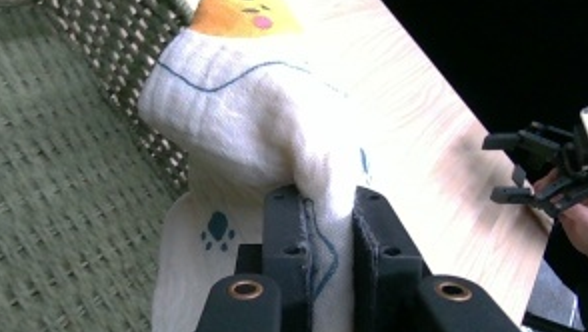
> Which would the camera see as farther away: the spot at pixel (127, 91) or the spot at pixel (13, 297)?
The spot at pixel (127, 91)
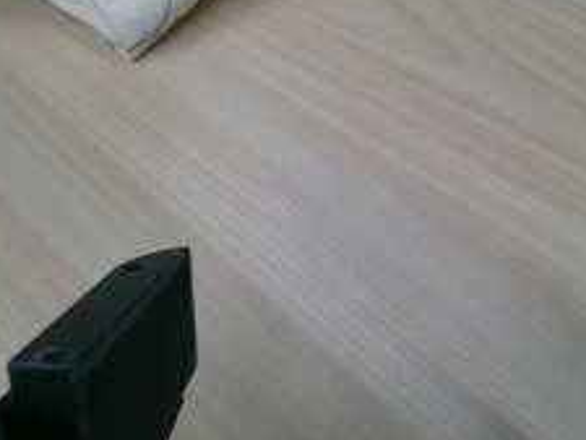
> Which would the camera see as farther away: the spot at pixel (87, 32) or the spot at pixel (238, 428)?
The spot at pixel (87, 32)
